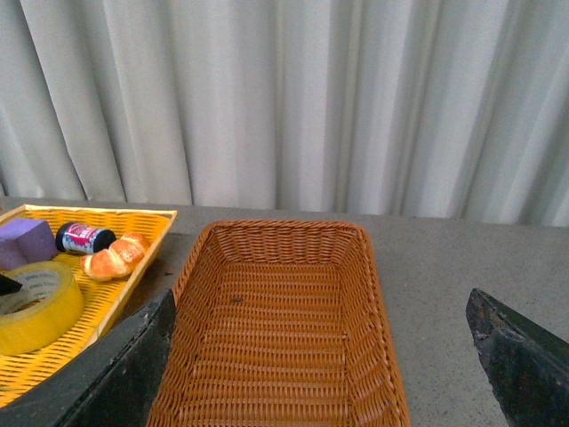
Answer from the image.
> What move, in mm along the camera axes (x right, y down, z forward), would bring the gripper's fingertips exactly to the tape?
(-296, 103, 298)
